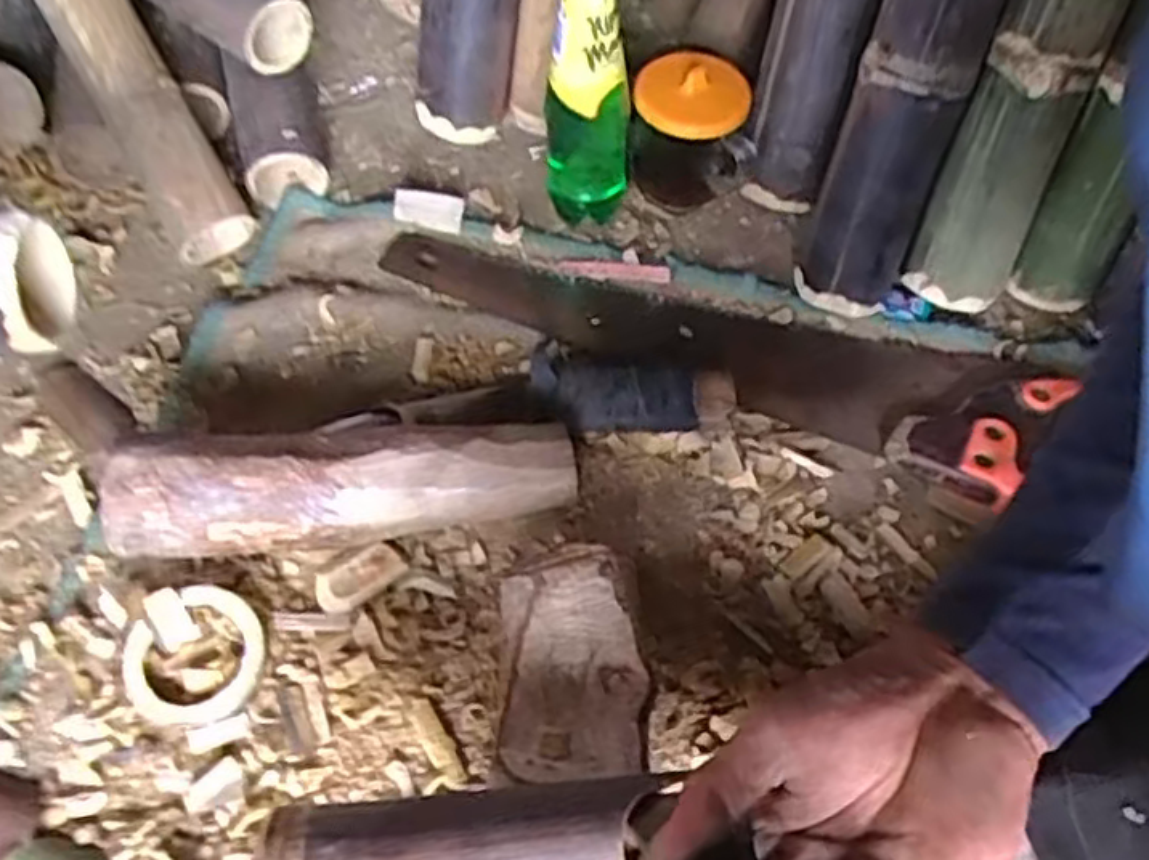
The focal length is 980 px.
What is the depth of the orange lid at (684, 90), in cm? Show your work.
Opposite edges: (631, 95), (752, 95)
Actual span ~ 8.2 cm
Span in the image = 752 - 631 = 121 px
Depth = focal length * actual span / span in the image = 980 * 8.2 / 121 = 66.4 cm
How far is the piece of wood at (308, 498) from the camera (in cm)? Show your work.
Opposite edges: (99, 501), (579, 479)
Actual span ~ 27.1 cm
Span in the image = sqrt((579 - 99)**2 + (501 - 479)**2) = 481 px
Depth = focal length * actual span / span in the image = 980 * 27.1 / 481 = 55.2 cm
